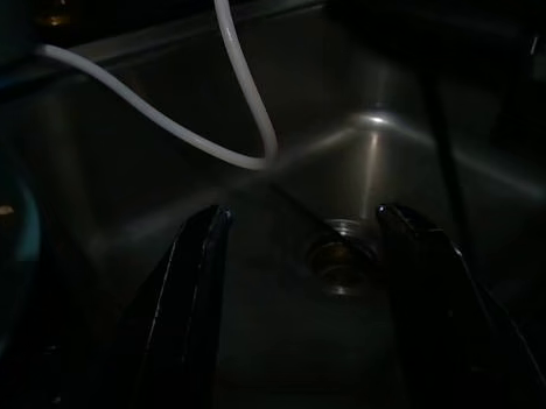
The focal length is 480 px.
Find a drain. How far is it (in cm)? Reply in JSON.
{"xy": [348, 273], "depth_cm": 50.7}
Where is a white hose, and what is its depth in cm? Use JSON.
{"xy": [51, 51], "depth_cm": 39.6}
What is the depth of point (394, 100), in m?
0.649
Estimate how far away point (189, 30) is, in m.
0.485
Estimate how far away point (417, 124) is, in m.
0.642
